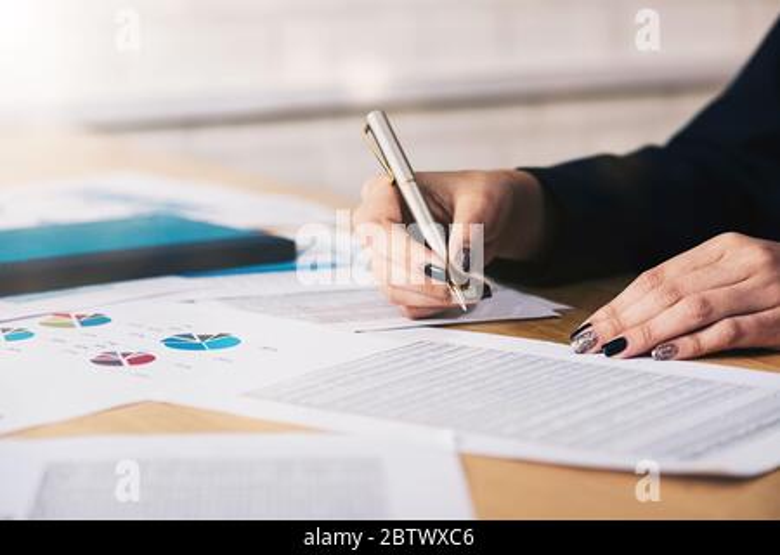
**which is nearer, the spot at pixel <713, 200> or the pen clip
A: the pen clip B: the spot at pixel <713, 200>**
A: the pen clip

**which is nearer, the spot at pixel <84, 380> or the white paper document at <354, 300>
A: the white paper document at <354, 300> B: the spot at pixel <84, 380>**
B: the spot at pixel <84, 380>

**The spot at pixel <598, 235> closer than 60 centimetres to the lens?
A: Yes B: No**
B: No

